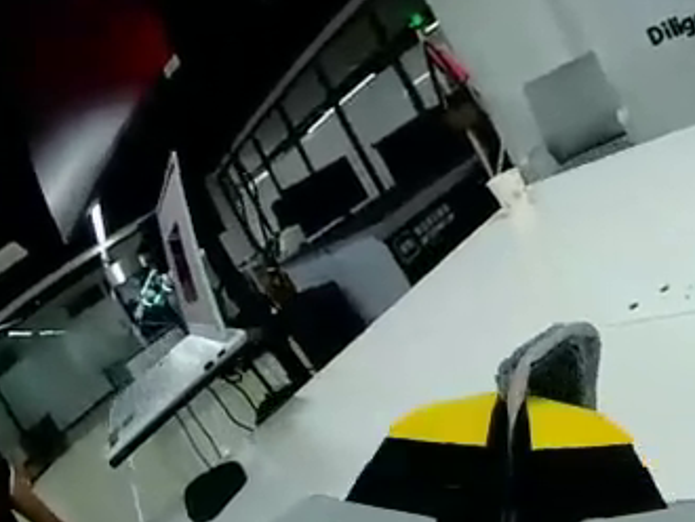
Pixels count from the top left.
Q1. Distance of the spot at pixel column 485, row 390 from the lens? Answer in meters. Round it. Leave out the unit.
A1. 0.38

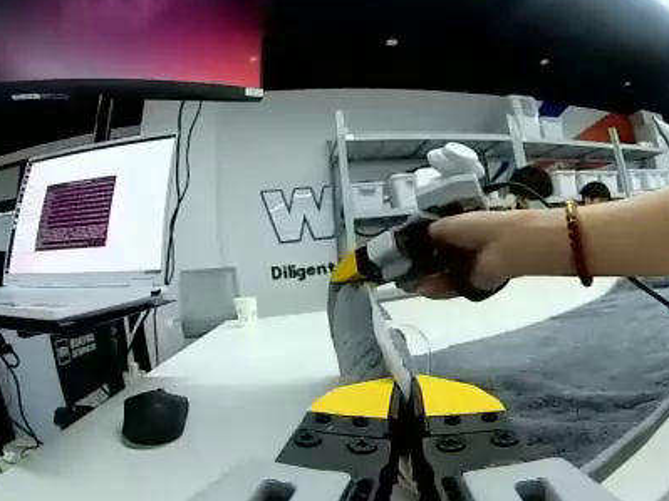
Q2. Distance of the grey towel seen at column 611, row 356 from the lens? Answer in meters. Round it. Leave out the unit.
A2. 0.26

